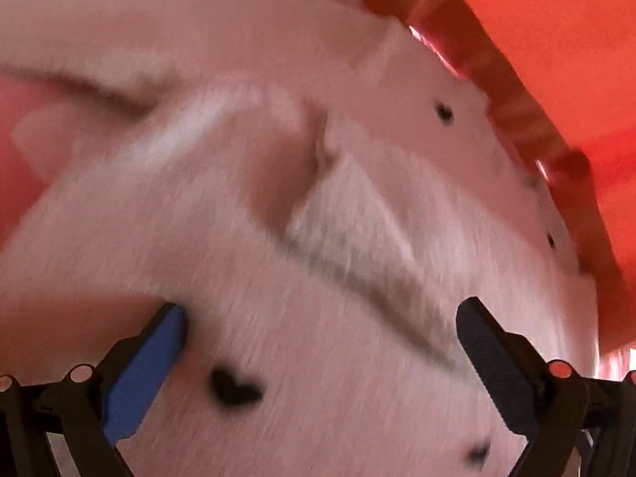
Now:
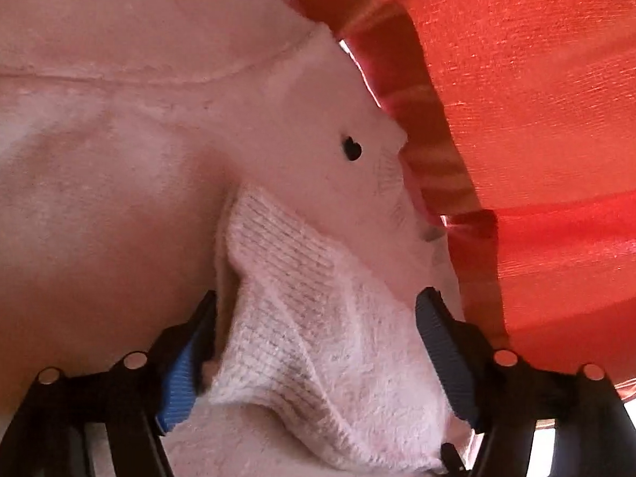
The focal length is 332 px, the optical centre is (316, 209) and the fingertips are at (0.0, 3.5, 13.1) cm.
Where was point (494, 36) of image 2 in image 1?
out of view
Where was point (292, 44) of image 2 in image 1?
[373, 39]
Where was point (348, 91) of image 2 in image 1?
[429, 67]
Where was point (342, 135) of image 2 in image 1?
[435, 104]
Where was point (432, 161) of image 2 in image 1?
[515, 114]
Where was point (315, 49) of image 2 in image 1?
[392, 39]
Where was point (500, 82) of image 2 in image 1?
[546, 27]
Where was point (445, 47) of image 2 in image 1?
[493, 10]
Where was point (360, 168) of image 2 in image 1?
[457, 131]
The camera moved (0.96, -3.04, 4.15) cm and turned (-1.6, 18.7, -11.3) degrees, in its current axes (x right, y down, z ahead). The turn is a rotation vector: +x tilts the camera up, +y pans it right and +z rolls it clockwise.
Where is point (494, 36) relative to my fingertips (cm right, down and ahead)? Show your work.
Match in image 1: out of view, so can't triangulate
Depth ~ 21.6 cm
Right of the camera ~ 14.6 cm
Down from the camera ~ -14.1 cm
From the fingertips = (right, down, depth) - fingertips = (14.6, -14.1, 21.6) - (0.0, 3.5, 13.1) = (14.6, -17.6, 8.5) cm
Between the fingers? no
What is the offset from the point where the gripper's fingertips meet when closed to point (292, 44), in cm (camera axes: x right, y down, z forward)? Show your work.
Match in image 1: (373, 39)
Lens distortion: too large to triangulate
Depth ~ 18.3 cm
Right of the camera ~ -1.5 cm
Down from the camera ~ -10.0 cm
From the fingertips = (right, down, depth) - fingertips = (-1.5, -10.0, 18.3) - (0.0, 3.5, 13.1) = (-1.5, -13.5, 5.2) cm
Between the fingers? no
